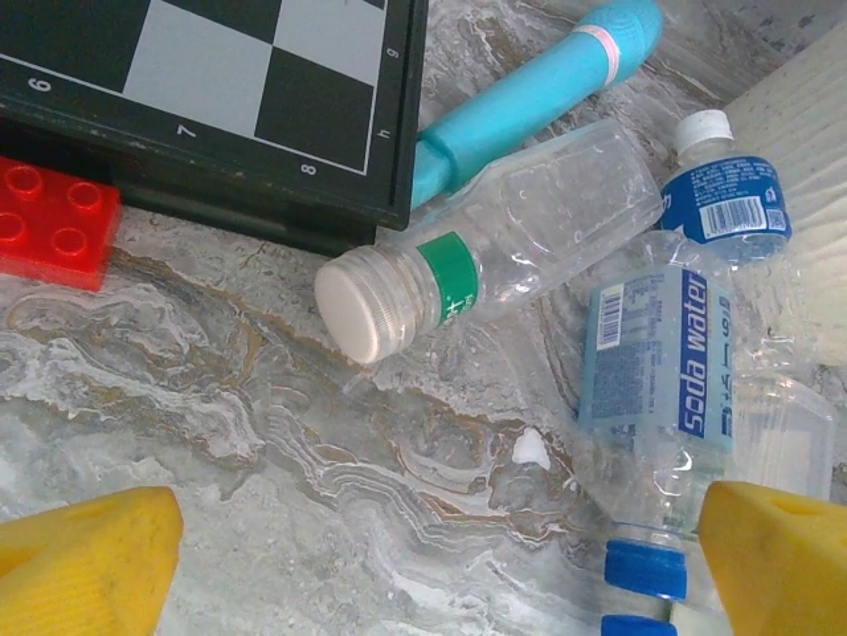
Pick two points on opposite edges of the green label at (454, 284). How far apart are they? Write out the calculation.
Real span ≈ 2.9 cm
Opposite edges: (440, 237), (462, 312)
Apparent span = √((462 - 440)² + (312 - 237)²) = 78 px
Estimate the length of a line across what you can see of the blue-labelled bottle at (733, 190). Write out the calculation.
Real span ≈ 6.6 cm
Opposite edges: (680, 163), (789, 219)
Apparent span = √((789 - 680)² + (219 - 163)²) = 123 px
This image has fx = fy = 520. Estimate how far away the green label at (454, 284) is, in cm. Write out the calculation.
Distance from the camera = focal length · real span / apparent span = 520 · 2.9 / 78 = 19.3 cm
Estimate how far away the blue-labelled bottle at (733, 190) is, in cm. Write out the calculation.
Distance from the camera = focal length · real span / apparent span = 520 · 6.6 / 123 = 27.9 cm
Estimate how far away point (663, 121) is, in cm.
36.2
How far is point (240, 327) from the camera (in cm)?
19.6
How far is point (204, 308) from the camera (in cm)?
19.2
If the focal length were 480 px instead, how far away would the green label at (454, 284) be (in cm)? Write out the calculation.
Distance from the camera = focal length · real span / apparent span = 480 · 2.9 / 78 = 17.8 cm
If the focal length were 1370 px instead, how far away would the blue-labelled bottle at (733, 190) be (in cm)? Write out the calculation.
Distance from the camera = focal length · real span / apparent span = 1370 · 6.6 / 123 = 73.5 cm
